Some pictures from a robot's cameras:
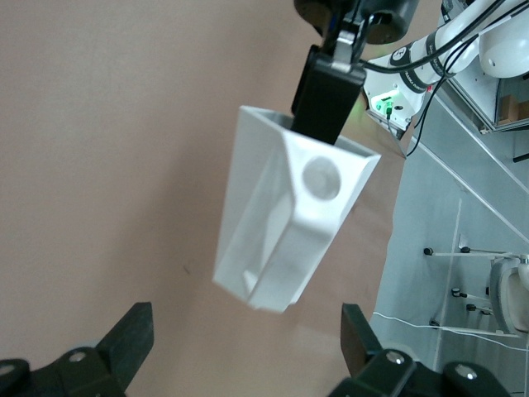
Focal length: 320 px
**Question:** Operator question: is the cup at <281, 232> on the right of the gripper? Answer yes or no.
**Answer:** yes

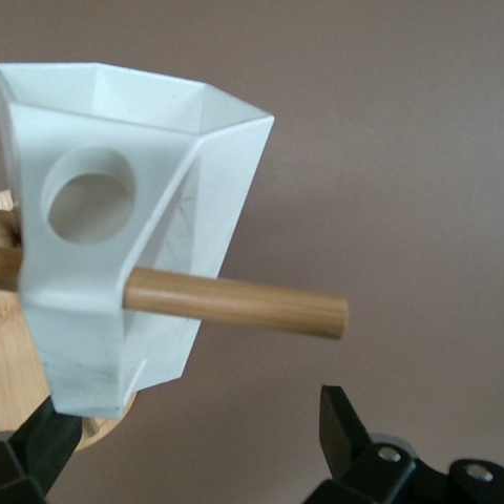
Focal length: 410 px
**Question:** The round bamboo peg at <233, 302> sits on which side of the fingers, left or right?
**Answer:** right

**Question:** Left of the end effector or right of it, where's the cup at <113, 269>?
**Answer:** left

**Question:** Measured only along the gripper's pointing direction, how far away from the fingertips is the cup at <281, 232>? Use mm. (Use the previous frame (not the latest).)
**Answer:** 66

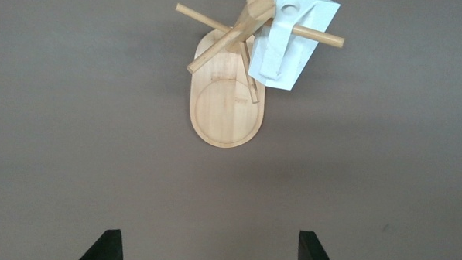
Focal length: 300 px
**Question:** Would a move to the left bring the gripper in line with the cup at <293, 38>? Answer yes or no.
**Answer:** no

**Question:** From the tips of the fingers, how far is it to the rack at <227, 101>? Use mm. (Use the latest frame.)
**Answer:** 409

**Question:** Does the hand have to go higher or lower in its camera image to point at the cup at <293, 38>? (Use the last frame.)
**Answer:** up

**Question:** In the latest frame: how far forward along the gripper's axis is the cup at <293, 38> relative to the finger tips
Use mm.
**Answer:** 159

